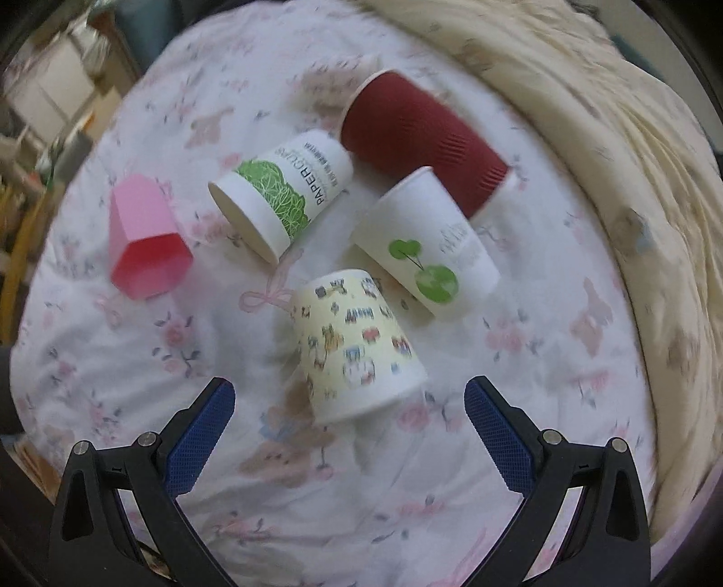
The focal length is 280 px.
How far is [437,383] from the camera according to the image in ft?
0.586

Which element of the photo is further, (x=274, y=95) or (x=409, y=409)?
(x=274, y=95)

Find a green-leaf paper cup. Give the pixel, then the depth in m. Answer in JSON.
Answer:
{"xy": [283, 196], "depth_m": 0.150}

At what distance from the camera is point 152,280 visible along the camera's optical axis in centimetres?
17.3

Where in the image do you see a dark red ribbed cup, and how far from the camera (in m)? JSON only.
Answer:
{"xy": [427, 140], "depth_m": 0.162}

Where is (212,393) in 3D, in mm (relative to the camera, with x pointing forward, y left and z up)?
(93, 53, -36)

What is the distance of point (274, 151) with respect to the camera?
15.6cm

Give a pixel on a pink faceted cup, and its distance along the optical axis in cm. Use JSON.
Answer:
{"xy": [145, 239], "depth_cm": 13.9}

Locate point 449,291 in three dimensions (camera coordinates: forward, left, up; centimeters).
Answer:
(15.2, -5.6, 0.5)

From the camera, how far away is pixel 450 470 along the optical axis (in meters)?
0.158

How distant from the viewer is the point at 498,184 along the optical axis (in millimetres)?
161

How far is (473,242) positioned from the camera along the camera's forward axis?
0.489ft

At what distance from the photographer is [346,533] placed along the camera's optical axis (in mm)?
140

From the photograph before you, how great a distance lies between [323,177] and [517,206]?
16.8 centimetres

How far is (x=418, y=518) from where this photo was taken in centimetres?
14.7

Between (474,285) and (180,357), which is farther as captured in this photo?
(180,357)

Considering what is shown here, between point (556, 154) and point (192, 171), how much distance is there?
15.44 inches

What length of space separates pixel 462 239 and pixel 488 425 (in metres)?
0.101

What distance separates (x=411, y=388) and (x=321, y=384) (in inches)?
1.68

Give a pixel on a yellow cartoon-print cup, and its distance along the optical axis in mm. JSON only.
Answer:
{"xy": [357, 347], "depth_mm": 128}
